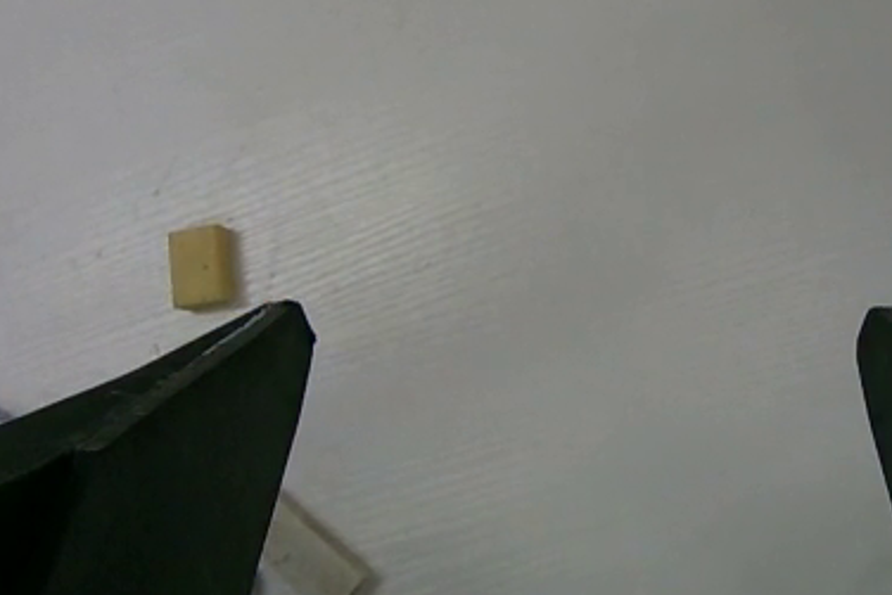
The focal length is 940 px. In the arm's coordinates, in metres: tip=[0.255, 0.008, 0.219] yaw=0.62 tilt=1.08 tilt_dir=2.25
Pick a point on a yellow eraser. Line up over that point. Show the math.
Yellow eraser: at (200, 269)
Going straight down, the gripper lands at: (648, 371)
Error right in the picture ≈ -0.180 m
Error up in the picture ≈ 0.042 m
Picture right, in the arm's axes = (cos(yaw), sin(yaw)) = (cos(0.62), sin(0.62)) = (0.814, 0.581)
Picture up, in the arm's axes = (-sin(yaw), cos(yaw)) = (-0.581, 0.814)
Move = error right * picture right + error up * picture up = -0.180 * (0.814, 0.581) + 0.042 * (-0.581, 0.814) = (-0.171, -0.070) m
Target = tip + move = (0.255, 0.008) + (-0.171, -0.070) = (0.084, -0.062) m
Length of the move = sqrt((-0.171)^2 + (-0.070)^2) = 0.185 m
Already lined up (within 0.02 m)? 0.185 >= 0.02, so no
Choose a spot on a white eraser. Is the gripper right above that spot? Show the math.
White eraser: at (321, 553)
Going straight down, the gripper lands at: (648, 371)
Error right in the picture ≈ -0.123 m
Error up in the picture ≈ -0.068 m
Picture right, in the arm's axes = (cos(yaw), sin(yaw)) = (cos(0.62), sin(0.62)) = (0.814, 0.581)
Picture up, in the arm's axes = (-sin(yaw), cos(yaw)) = (-0.581, 0.814)
Move = error right * picture right + error up * picture up = -0.123 * (0.814, 0.581) + (-0.068) * (-0.581, 0.814) = (-0.061, -0.127) m
Target = tip + move = (0.255, 0.008) + (-0.061, -0.127) = (0.194, -0.119) m
Length of the move = sqrt((-0.061)^2 + (-0.127)^2) = 0.141 m
Lined up (within 0.02 m)? 0.141 >= 0.02, so no
